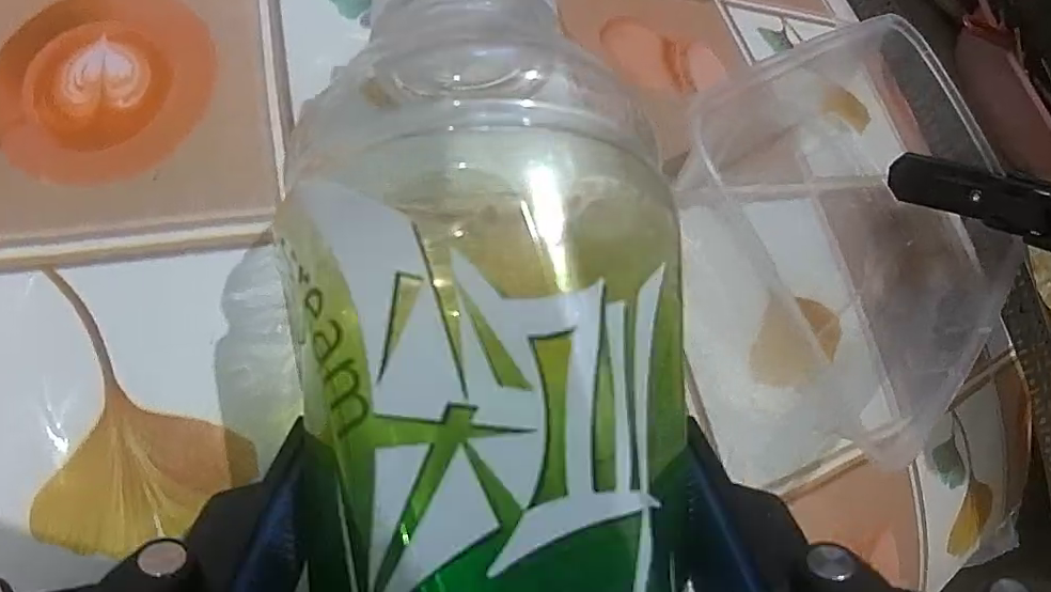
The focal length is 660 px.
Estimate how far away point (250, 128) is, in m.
0.162
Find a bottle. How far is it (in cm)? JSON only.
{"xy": [476, 231], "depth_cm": 9.3}
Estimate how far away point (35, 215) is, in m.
0.131
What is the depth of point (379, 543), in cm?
8.5
